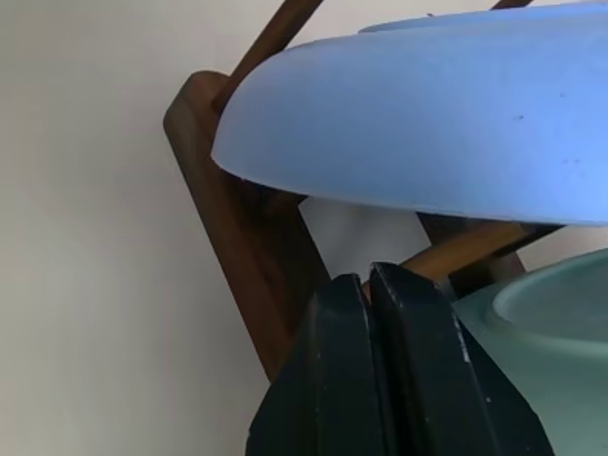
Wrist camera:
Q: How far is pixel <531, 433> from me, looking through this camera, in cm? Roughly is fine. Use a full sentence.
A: From the lens, pixel <531, 433> is about 6 centimeters away.
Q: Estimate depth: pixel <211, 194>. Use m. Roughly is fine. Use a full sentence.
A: Pixel <211, 194> is at a depth of 0.18 meters.
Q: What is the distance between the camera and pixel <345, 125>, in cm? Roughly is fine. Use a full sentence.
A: In this image, the depth of pixel <345, 125> is roughly 10 centimeters.
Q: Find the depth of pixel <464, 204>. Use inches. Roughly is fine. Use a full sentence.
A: Seen from the camera, pixel <464, 204> lies at a depth of 3 inches.
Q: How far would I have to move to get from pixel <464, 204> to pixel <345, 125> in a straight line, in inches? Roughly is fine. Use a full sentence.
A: The vector from pixel <464, 204> to pixel <345, 125> has a length of 1 inch.
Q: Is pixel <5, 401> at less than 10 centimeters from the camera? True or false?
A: false
